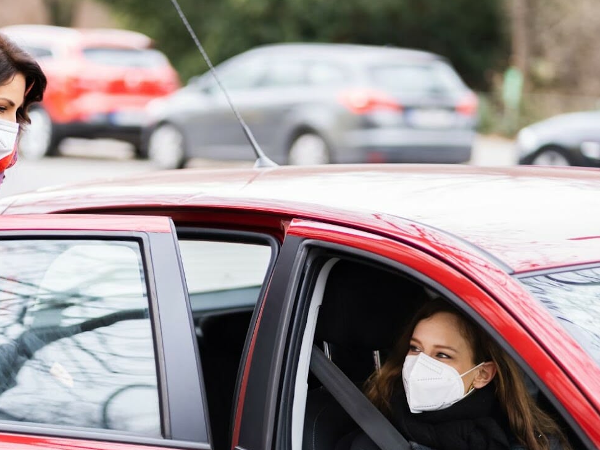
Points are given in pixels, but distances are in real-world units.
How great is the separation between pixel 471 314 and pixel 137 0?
54.5 meters

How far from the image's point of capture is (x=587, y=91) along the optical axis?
50.4 m

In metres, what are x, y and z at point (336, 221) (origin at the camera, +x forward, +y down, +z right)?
(4.42, -0.01, 0.07)

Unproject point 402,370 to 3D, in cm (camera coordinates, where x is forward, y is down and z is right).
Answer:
(481, 31, 22)

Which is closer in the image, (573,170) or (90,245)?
(90,245)

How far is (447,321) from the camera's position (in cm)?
458

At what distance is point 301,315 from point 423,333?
347 millimetres

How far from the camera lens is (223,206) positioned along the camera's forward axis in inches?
202

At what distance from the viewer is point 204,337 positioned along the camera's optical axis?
7425mm

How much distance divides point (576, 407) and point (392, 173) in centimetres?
252

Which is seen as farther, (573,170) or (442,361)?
(573,170)

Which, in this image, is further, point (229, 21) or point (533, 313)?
point (229, 21)

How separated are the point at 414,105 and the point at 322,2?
85.9 ft

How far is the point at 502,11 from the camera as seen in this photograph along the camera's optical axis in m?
55.2

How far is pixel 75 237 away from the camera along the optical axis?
4660 mm

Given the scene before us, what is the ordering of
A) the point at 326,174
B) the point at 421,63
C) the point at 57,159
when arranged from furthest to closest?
the point at 57,159
the point at 421,63
the point at 326,174

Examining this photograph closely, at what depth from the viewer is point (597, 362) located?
353cm

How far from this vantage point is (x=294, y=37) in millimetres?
53405

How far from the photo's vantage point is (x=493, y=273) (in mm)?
3776

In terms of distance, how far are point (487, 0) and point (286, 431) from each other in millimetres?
51841

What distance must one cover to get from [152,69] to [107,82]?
4.09ft

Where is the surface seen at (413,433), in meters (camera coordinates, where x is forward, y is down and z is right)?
(4.60, 0.43, 0.23)

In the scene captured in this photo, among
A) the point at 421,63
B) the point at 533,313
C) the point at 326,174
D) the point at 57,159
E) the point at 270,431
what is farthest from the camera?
the point at 57,159
